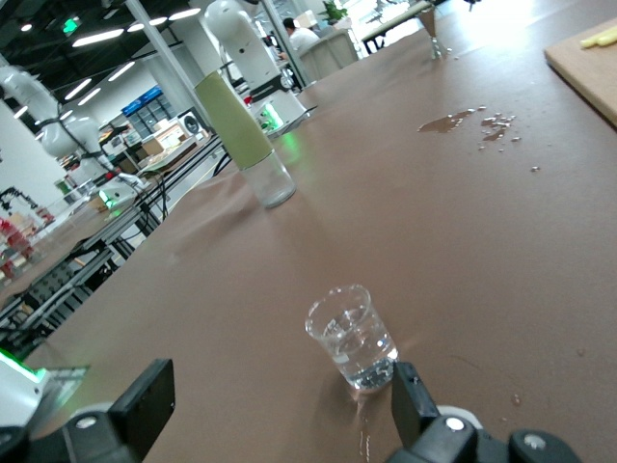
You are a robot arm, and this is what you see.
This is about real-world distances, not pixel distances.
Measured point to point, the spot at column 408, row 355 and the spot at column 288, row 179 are 44.8 centimeters apart.
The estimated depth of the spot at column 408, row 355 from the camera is 26.8 centimeters.
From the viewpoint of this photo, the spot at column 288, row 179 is 66.3 centimeters away.
